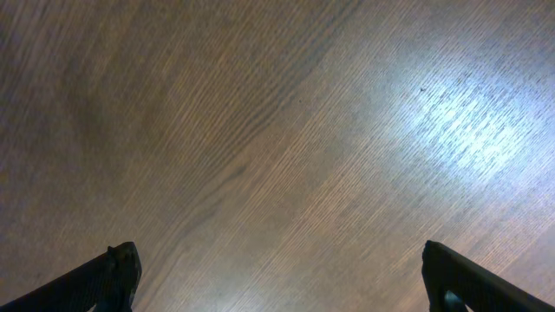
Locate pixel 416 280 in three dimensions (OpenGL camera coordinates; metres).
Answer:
(0.147, -0.130, -0.290)

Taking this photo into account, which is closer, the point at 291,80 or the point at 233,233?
the point at 291,80

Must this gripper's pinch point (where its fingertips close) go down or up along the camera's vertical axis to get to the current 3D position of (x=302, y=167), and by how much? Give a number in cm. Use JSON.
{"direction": "up", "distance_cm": 2.4}

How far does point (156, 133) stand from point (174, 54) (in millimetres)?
65

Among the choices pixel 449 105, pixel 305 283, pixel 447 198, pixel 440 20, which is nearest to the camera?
pixel 440 20

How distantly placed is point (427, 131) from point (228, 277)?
9.04 inches

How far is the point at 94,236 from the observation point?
0.846ft

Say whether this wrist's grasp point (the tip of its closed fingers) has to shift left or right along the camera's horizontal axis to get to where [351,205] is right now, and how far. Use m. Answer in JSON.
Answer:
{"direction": "right", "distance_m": 0.071}

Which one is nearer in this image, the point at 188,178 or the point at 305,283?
the point at 188,178

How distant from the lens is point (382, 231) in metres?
0.27

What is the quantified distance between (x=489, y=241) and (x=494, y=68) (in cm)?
17.0

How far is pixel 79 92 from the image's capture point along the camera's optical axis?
0.716 feet

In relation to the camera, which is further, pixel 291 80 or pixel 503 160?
pixel 503 160

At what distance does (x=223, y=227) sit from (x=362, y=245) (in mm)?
136

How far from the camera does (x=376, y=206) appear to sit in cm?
26.0

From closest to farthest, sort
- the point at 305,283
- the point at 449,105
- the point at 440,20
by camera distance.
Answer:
the point at 440,20, the point at 449,105, the point at 305,283

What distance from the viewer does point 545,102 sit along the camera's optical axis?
0.775 feet

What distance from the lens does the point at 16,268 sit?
0.870 feet

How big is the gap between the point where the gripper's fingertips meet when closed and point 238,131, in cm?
15.2

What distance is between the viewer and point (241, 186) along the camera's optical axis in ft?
0.81

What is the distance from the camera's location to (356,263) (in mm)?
280

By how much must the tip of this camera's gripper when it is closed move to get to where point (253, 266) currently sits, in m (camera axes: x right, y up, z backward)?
(-0.021, -0.075, -0.180)

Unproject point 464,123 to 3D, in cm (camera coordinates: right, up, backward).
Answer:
(16.2, 2.7, -23.9)

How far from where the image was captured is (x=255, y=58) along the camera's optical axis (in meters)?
0.22

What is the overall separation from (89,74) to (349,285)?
0.30 metres

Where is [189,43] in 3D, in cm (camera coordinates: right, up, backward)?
(-6.4, 8.4, -21.1)
